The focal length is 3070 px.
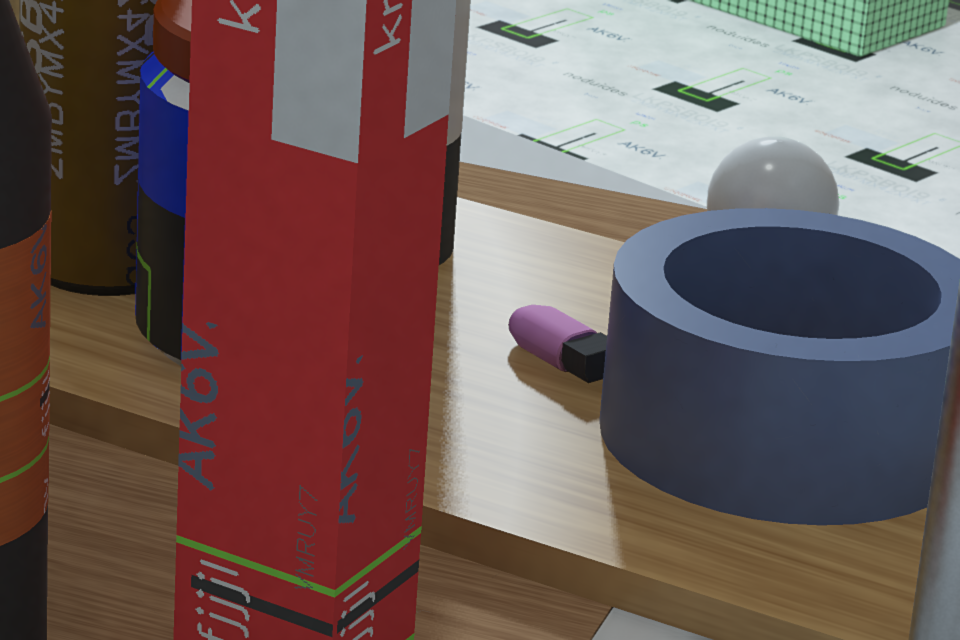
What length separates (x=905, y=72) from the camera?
11.309ft

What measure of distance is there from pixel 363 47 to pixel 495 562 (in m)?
0.200

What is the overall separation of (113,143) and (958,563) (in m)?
0.296

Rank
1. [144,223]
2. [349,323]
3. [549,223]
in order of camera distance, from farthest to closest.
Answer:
[549,223]
[144,223]
[349,323]

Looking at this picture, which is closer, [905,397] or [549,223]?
[905,397]

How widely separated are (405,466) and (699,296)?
182 millimetres

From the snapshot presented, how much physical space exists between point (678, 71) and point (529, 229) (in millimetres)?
2436

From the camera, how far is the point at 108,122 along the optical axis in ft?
2.913

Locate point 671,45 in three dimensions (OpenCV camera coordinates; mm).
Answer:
(217, -311, 3478)

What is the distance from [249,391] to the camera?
0.692 m

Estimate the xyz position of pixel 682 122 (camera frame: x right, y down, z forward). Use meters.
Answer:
(0.214, -0.209, 3.252)

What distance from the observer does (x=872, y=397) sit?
798 mm

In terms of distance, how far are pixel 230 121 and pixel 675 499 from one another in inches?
8.09

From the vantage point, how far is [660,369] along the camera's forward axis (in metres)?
0.813

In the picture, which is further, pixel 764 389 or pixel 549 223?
pixel 549 223

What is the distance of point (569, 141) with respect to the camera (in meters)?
3.179

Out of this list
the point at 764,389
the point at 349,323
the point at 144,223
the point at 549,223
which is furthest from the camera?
the point at 549,223

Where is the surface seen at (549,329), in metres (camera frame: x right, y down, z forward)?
(0.020, 0.003, 0.887)

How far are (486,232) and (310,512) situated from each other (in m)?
0.297

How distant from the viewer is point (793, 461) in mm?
803

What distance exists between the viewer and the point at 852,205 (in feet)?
10.064

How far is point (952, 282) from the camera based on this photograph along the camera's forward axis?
0.844 m

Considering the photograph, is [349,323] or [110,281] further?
[110,281]
